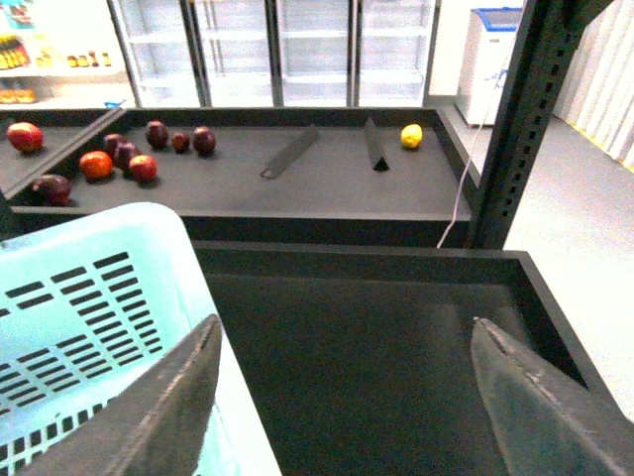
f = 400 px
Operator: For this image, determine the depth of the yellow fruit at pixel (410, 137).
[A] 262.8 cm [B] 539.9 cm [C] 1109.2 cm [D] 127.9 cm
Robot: [D] 127.9 cm
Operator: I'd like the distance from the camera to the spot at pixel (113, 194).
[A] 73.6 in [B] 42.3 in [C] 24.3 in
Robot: [B] 42.3 in
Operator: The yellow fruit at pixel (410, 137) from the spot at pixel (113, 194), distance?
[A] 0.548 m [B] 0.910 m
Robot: [B] 0.910 m
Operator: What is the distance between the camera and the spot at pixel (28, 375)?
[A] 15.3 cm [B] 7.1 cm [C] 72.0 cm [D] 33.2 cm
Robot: [D] 33.2 cm
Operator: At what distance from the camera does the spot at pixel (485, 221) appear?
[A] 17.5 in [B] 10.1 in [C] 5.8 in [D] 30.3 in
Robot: [D] 30.3 in
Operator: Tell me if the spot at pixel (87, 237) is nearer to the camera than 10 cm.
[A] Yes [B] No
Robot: [B] No
